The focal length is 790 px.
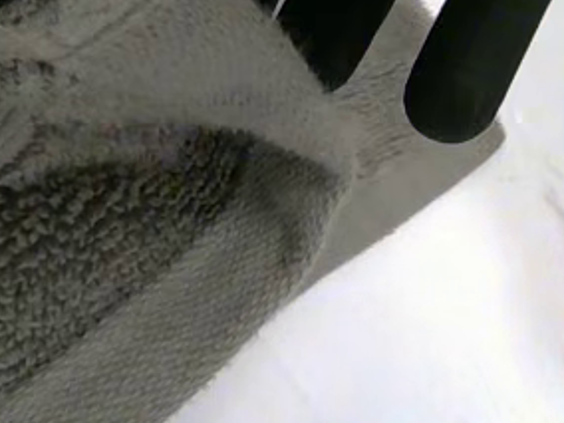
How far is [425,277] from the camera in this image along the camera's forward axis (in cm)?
24.6

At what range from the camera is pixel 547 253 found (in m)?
0.295

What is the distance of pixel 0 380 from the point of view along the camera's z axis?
0.139 m

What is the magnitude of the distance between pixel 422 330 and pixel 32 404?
0.126 meters

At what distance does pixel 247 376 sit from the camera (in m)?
0.189

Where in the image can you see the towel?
(44, 241)

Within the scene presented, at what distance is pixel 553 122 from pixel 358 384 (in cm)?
18.0

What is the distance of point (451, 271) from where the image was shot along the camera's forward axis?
10.06 inches

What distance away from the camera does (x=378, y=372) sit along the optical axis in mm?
218

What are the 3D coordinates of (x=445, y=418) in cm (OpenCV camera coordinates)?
(4.5, 5.6, 22.8)

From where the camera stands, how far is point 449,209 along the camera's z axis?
0.876ft

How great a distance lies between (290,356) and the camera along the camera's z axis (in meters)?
0.200

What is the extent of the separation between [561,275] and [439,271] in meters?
0.068

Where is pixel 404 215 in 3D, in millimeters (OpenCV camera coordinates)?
(37, 1, 249)
